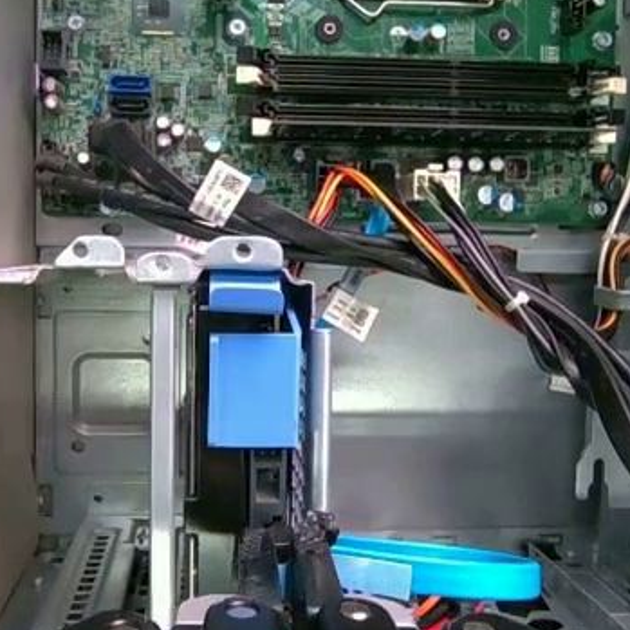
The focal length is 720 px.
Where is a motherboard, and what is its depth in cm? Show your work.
Pixel: (293, 9)
Edge pixels: (40, 35), (614, 35)
Size in pixels = 614 - 40 = 574 px
Actual size ≈ 24.3 cm
Distance from the camera = focal length × actual size / size in pixels = 720 × 24.3 / 574 = 30.5 cm
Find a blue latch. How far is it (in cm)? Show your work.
Pixel: (257, 367)
Edge pixels: (253, 446), (256, 273)
Size in pixels = √((256 - 253)² + (446 - 273)²) = 173 px
Actual size ≈ 3.9 cm
Distance from the camera = focal length × actual size / size in pixels = 720 × 3.9 / 173 = 16.2 cm
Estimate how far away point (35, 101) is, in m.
0.292
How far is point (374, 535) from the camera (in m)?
0.325
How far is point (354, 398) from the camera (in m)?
0.326
